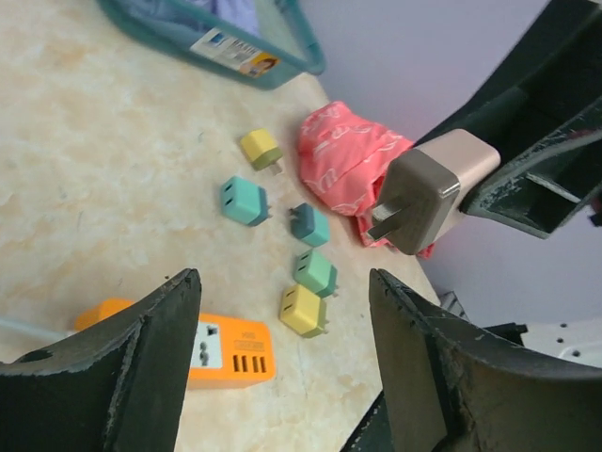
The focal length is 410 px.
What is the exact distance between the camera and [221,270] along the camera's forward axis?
389mm

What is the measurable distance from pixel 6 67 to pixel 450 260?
775 mm

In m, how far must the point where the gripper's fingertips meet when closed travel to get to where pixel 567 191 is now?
0.15

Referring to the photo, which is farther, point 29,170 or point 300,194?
point 300,194

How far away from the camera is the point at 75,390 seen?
0.06m

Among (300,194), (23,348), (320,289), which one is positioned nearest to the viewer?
(23,348)

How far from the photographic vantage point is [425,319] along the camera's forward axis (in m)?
0.10

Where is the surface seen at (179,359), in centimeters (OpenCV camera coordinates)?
(-3.6, 3.9, 11.8)

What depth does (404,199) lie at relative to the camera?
0.539 ft

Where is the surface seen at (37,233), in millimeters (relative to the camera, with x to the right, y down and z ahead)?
(-183, 5, 272)

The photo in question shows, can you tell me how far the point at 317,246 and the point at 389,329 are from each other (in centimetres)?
40.6

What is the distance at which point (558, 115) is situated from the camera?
0.20 m

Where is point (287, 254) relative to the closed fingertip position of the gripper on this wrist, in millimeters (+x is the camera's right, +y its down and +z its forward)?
(-10, 15, 332)

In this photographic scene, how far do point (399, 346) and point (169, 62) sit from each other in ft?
1.53

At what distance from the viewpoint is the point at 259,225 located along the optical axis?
46.6 cm

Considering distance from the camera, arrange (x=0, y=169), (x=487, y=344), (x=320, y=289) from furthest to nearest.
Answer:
(x=320, y=289) > (x=0, y=169) > (x=487, y=344)

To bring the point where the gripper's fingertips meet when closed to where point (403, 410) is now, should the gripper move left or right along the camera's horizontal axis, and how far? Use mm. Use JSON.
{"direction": "right", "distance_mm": 33}

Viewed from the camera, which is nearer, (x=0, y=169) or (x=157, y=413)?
(x=157, y=413)

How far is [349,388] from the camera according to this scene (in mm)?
456

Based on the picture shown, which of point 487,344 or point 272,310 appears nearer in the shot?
point 487,344

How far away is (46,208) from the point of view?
0.934 feet

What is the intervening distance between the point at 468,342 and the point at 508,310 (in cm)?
81.3

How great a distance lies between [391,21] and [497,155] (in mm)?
747

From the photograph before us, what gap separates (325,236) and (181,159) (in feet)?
0.66

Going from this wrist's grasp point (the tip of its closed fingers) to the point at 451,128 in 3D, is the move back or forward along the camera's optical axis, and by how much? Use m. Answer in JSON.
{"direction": "forward", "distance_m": 0.039}

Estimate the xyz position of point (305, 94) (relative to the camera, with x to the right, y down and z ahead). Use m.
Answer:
(0.007, -0.238, 0.738)

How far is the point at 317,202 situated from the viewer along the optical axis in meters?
0.59
